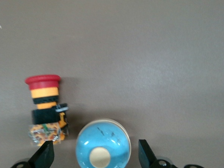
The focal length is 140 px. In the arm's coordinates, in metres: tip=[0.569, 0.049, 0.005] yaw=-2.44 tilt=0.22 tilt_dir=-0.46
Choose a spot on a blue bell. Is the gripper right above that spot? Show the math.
Blue bell: at (103, 150)
Spot straight below the gripper: (95, 142)
Error right in the image ≈ 0.010 m
Error up in the image ≈ -0.003 m
Image right, in the arm's axes = (cos(yaw), sin(yaw)) = (cos(-2.44), sin(-2.44)) = (-0.764, -0.645)
Image up, in the arm's axes = (-sin(yaw), cos(yaw)) = (0.645, -0.764)
Move = error right × image right + error up × image up = 0.010 × (-0.764, -0.645) + (-0.003) × (0.645, -0.764) = (-0.010, -0.004) m
Target = tip + move = (0.569, 0.049) + (-0.010, -0.004) = (0.559, 0.045) m
Distance to move = √((-0.010)² + (-0.004)²) = 0.011 m
Lined up (within 0.02 m)? 0.011 < 0.02, so yes
